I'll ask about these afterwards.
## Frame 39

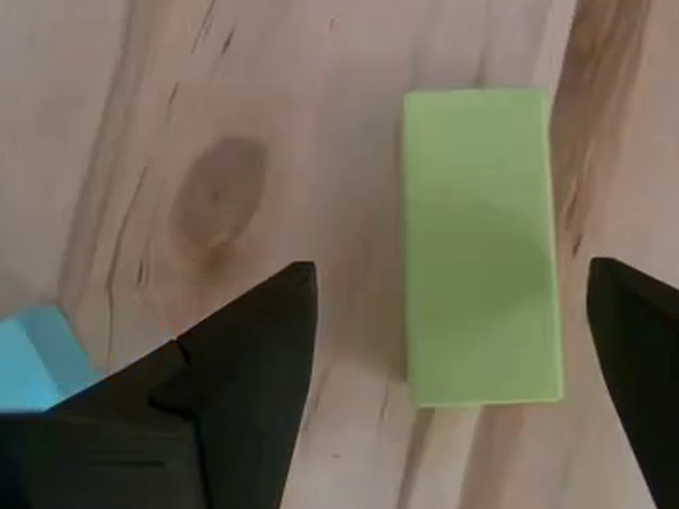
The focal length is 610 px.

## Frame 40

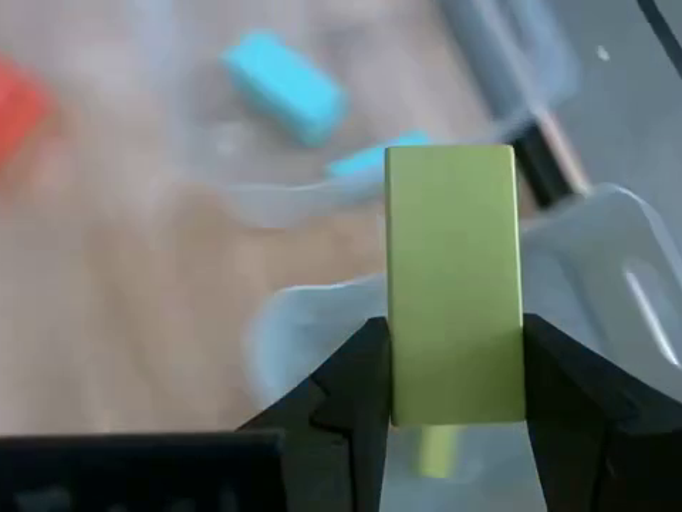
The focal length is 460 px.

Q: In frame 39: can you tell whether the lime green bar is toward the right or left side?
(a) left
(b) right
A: b
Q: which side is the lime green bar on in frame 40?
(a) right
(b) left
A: a
